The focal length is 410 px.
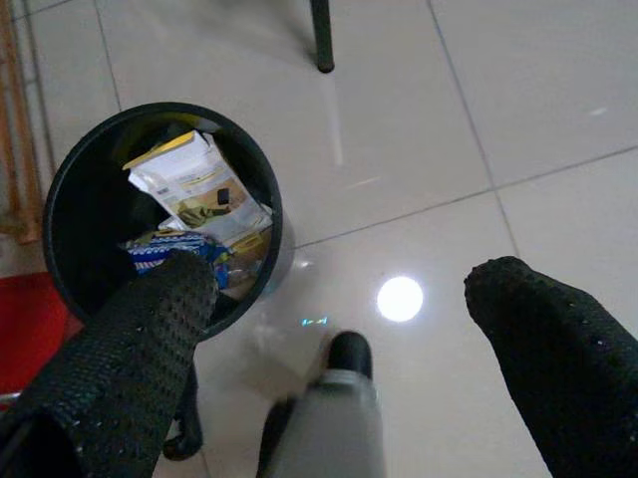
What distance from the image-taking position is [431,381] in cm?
62.7

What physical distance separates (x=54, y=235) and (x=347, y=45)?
0.525 meters

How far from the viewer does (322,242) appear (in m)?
0.660

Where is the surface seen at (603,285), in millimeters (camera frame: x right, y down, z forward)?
(444, 76, 616)

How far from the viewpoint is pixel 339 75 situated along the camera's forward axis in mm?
680

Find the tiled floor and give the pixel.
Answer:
[559,90]

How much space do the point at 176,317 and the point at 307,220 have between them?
58.3cm

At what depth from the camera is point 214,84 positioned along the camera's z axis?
27.39 inches

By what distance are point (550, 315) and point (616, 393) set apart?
1.7 centimetres

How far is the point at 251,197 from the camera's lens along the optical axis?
55.6cm

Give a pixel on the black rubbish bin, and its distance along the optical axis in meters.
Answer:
(70,200), 0.469 meters

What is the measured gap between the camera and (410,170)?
65.8 cm

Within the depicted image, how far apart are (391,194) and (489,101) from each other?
223 millimetres

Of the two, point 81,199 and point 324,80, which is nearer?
point 81,199

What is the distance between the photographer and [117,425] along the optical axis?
0.200 feet

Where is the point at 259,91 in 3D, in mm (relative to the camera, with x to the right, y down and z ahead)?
(-92, -245, 688)

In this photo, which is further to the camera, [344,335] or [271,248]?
[344,335]

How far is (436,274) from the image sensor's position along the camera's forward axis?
0.641 metres
